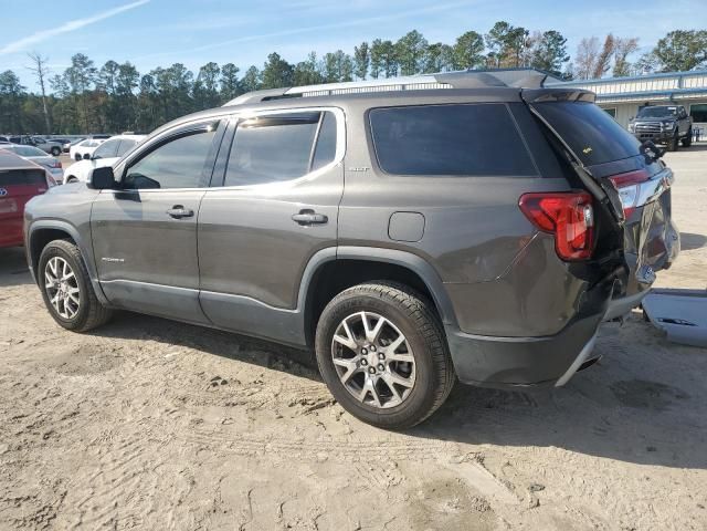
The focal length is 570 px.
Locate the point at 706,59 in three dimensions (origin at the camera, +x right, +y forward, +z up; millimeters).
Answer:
(47460, 76812, 27704)

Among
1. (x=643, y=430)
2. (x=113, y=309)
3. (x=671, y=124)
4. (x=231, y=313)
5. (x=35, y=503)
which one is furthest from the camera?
(x=671, y=124)

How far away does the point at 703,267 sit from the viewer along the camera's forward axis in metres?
6.40

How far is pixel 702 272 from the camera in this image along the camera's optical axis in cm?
618

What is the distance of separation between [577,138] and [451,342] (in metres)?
1.26

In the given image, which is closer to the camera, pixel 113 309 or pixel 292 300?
pixel 292 300

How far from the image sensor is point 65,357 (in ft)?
14.7

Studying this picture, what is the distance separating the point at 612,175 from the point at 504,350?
1083 mm

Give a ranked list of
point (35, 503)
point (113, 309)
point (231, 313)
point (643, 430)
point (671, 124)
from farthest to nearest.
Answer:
point (671, 124), point (113, 309), point (231, 313), point (643, 430), point (35, 503)

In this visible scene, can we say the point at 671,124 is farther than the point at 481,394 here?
Yes

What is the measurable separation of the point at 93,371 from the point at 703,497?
3.90 meters

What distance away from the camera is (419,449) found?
3152 millimetres

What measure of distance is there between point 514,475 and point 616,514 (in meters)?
0.50

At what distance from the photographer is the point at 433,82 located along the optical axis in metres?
3.65

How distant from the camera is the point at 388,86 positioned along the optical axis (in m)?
3.88

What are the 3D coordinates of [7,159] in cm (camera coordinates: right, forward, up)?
(-465, 767, 142)

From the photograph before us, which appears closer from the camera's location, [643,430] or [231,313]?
[643,430]

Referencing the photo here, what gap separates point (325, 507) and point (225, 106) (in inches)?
113

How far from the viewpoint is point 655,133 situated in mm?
25531

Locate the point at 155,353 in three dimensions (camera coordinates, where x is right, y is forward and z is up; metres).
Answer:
(-1.58, 4.55, -0.70)

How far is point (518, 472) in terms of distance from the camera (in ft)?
9.59

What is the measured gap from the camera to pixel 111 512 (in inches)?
105

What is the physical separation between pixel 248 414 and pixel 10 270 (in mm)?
5736
